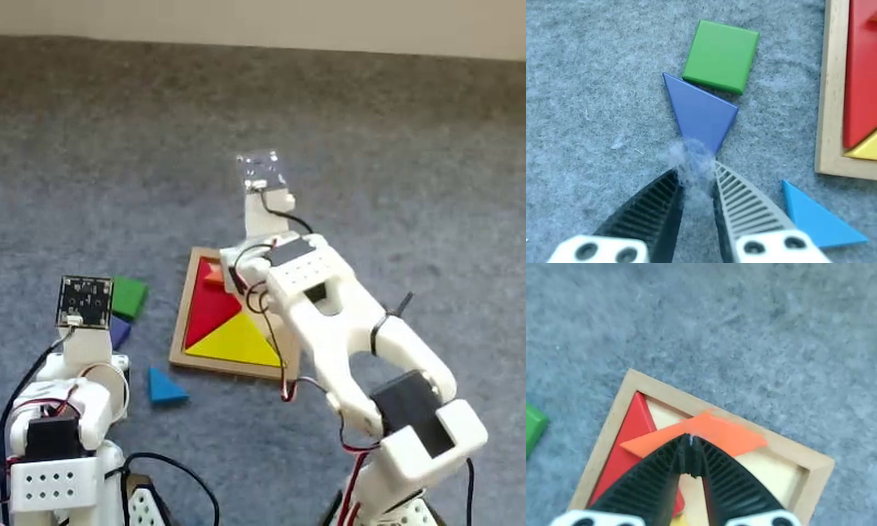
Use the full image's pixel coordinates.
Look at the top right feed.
How far would I have to move to get from the light blue triangle @ (816, 220) to the dark blue triangle @ (700, 112) in a straight line?
Answer:
77 mm
What's the straight distance from the spot at pixel (810, 228) over to the green square @ (720, 55)?
Answer:
97 mm
How far back from the lens is the green square @ (720, 55)?
Answer:
133 mm
Please report the distance between the lens and the spot at pixel (585, 159).
Answer:
142 mm
Quick one: depth of the dark blue triangle @ (700, 112)?
Answer:
131 mm
Range to the light blue triangle @ (816, 220)?
Answer:
117 mm
What is the true 3D distance from the spot at pixel (760, 19) to the spot at pixel (585, 159)?
Answer:
128 mm
300 mm — is the spot at pixel (760, 19) closer than that to the camera?
Answer:
Yes
